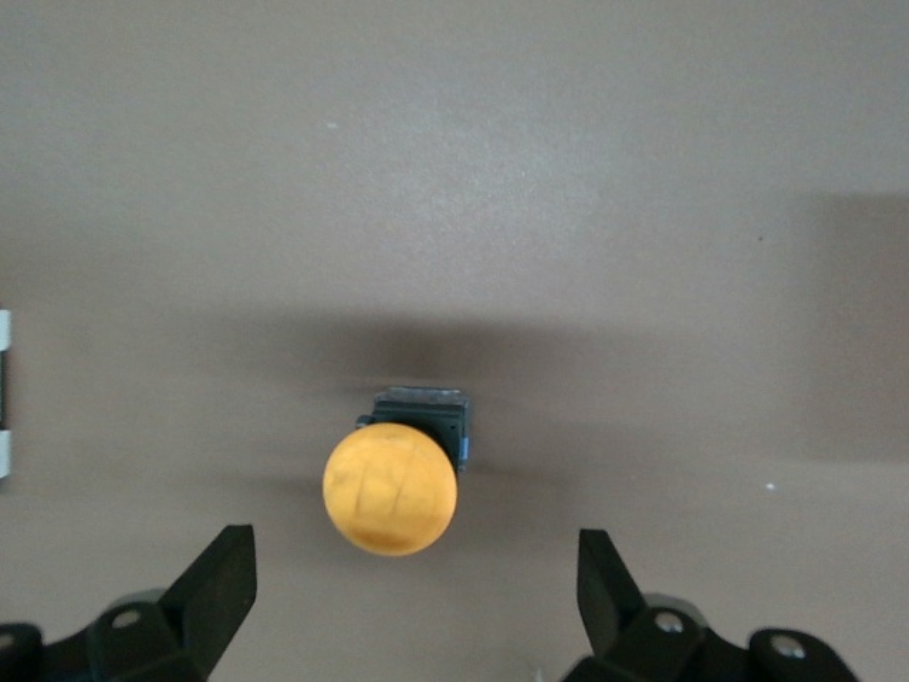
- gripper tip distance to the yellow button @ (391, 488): 0.023 metres
